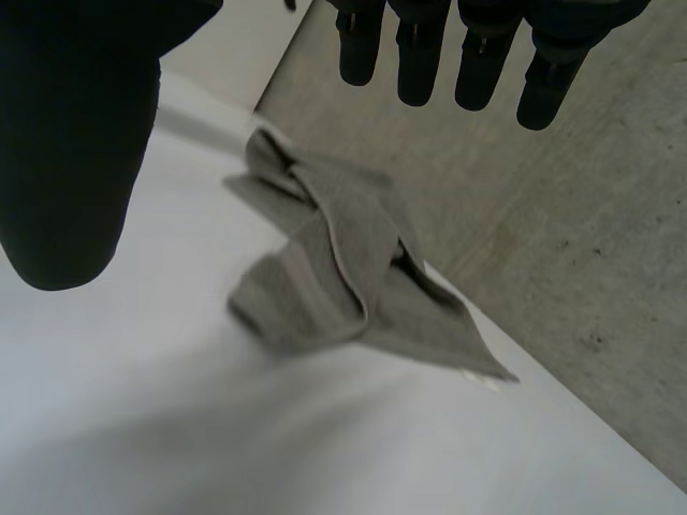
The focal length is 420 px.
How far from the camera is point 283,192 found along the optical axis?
494 millimetres

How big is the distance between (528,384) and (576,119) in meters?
0.367

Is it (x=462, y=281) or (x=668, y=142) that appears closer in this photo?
(x=668, y=142)

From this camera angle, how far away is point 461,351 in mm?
432

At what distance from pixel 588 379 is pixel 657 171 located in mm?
283

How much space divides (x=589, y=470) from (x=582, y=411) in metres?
0.158

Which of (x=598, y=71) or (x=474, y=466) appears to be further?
(x=598, y=71)

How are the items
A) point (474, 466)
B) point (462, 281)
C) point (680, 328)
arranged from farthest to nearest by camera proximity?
point (462, 281) → point (680, 328) → point (474, 466)

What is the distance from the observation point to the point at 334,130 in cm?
81.8

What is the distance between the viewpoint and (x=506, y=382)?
0.450 metres

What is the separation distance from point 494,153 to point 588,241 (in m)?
0.186

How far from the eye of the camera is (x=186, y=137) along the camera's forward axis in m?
0.520

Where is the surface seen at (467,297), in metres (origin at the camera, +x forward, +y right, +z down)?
(0.657, 0.198, 0.068)

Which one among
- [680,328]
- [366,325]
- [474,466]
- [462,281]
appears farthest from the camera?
[462,281]

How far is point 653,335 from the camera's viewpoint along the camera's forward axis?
1.718 feet

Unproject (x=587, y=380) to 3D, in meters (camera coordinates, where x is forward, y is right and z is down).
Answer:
(0.562, 0.332, 0.170)

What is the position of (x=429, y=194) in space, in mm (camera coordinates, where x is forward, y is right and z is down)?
(701, 149, -98)

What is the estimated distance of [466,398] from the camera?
0.359 meters

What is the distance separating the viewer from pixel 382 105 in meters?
0.758

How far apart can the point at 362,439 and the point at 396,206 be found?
33.7 centimetres

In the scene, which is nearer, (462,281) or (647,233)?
(647,233)

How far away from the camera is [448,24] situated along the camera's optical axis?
691mm

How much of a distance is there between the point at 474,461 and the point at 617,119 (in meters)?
0.499
